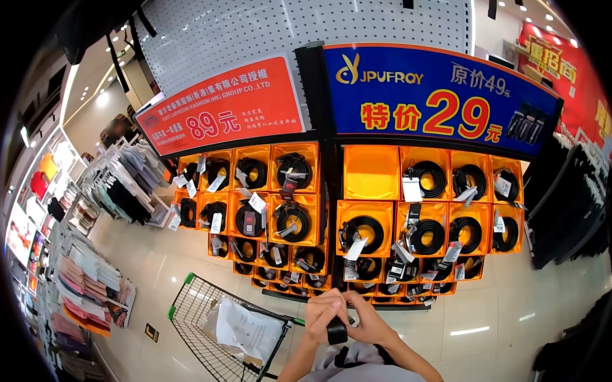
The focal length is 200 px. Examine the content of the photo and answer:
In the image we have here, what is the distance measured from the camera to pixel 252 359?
88.3cm

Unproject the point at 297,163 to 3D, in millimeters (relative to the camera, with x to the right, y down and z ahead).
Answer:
(-26, -79, 579)

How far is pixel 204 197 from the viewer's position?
69.9 cm

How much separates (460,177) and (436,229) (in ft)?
0.539

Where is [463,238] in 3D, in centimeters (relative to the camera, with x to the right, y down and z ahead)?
(45.9, 13.2, 44.6)

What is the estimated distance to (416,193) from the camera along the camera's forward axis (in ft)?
1.492

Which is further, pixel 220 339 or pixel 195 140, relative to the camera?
pixel 220 339

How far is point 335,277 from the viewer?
120.3 centimetres

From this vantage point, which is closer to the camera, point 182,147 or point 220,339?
point 182,147

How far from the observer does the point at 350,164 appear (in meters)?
0.553

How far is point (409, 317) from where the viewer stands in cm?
121.8

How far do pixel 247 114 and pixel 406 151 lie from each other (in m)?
0.427

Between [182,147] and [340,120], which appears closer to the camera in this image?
[340,120]

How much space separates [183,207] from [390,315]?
1556 millimetres

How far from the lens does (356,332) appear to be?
31.0 centimetres

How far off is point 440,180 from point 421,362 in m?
0.472

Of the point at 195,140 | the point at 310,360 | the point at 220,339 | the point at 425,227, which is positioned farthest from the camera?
the point at 220,339

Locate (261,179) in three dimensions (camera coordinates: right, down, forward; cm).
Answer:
(-13.8, -3.7, 62.0)

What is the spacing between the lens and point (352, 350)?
1.523 ft

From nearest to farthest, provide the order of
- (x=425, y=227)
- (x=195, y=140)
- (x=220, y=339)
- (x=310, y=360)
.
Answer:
(x=310, y=360), (x=425, y=227), (x=195, y=140), (x=220, y=339)

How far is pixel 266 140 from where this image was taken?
559mm

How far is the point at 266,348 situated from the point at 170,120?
1.168 m

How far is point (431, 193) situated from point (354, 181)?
0.225 metres
